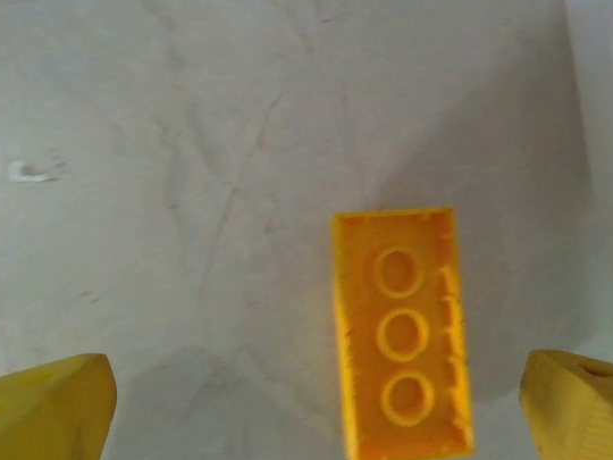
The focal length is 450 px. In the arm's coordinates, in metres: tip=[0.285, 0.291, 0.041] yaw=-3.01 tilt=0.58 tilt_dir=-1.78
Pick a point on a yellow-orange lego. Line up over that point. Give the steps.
Yellow-orange lego: at (401, 334)
Spot straight below the gripper: (296, 349)
Offset right in the picture ~ 0.025 m
Offset up in the picture ~ 0.005 m
Picture right, in the arm's axes = (cos(yaw), sin(yaw)) = (cos(-3.01), sin(-3.01)) = (-0.991, -0.131)
Picture up, in the arm's axes = (-sin(yaw), cos(yaw)) = (0.131, -0.991)
Move = offset right * picture right + offset up * picture up = 0.025 * (-0.991, -0.131) + 0.005 * (0.131, -0.991) = (-0.024, -0.008) m
New position = tip + move = (0.285, 0.291) + (-0.024, -0.008) = (0.261, 0.283) m
Length of the move = sqrt((-0.024)**2 + (-0.008)**2) = 0.025 m
Lined up already (within 0.02 m)? 0.025 >= 0.02, so no
